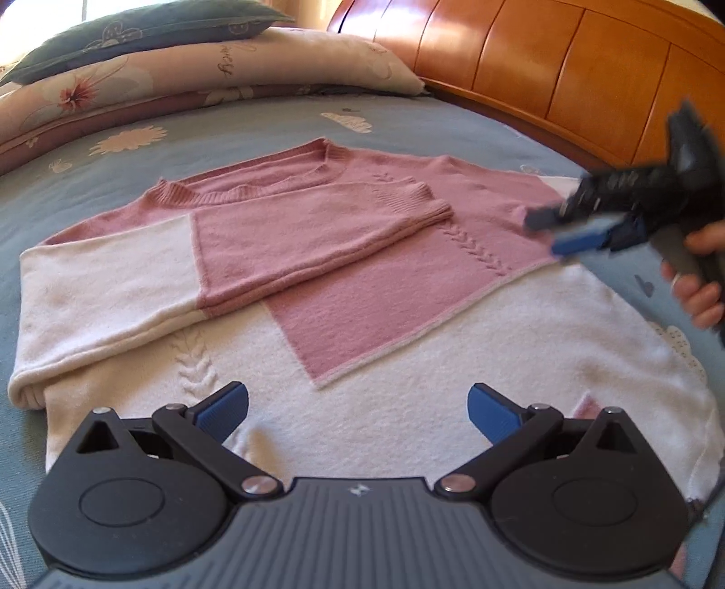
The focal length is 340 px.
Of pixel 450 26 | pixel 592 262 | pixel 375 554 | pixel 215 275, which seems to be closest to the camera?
pixel 375 554

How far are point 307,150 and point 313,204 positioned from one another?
13.8 centimetres

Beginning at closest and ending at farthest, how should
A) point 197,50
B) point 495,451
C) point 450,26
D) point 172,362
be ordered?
point 495,451 → point 172,362 → point 197,50 → point 450,26

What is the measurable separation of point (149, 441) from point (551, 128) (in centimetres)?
94.3

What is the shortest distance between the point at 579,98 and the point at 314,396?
0.90m

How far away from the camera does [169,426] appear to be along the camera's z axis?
79 mm

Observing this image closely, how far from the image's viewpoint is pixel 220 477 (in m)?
0.06

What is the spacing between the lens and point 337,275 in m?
0.23

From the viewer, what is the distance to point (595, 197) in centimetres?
18.4

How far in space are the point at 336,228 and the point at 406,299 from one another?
0.287ft

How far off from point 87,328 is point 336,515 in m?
0.19

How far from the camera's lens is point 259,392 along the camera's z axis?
6.26 inches

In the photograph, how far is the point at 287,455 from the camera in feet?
0.45

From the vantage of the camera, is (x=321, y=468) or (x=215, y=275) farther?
(x=215, y=275)

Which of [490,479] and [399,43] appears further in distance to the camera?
[399,43]

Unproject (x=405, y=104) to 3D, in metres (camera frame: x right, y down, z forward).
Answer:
(0.120, -0.519, 0.752)

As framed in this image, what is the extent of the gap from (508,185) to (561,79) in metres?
0.55

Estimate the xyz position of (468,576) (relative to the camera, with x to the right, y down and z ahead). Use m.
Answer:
(0.017, 0.041, 0.037)

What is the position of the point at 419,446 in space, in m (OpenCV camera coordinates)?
(0.028, 0.065, 0.147)

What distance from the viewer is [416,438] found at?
150 millimetres

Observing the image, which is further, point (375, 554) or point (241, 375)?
point (241, 375)

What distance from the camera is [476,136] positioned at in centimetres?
60.5

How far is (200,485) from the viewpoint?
0.06 metres
